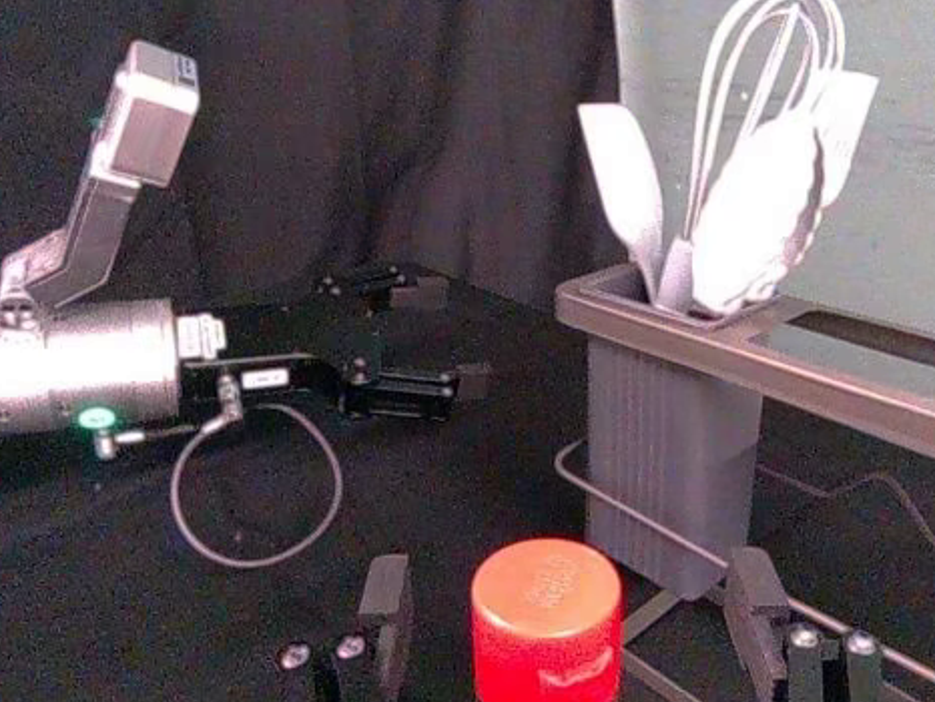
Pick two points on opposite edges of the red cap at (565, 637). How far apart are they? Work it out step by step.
True span: about 2.8 cm
Edge pixels: (474, 637), (620, 637)
Span in the image = 620 - 474 = 146 px
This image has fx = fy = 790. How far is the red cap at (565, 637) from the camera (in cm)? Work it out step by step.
Depth = focal length * true span / span in the image = 790 * 2.8 / 146 = 15.2 cm
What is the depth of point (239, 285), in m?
0.847
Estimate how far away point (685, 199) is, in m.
0.961
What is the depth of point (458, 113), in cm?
93.2
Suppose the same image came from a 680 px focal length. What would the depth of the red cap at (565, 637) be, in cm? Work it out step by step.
Depth = focal length * true span / span in the image = 680 * 2.8 / 146 = 13.0 cm
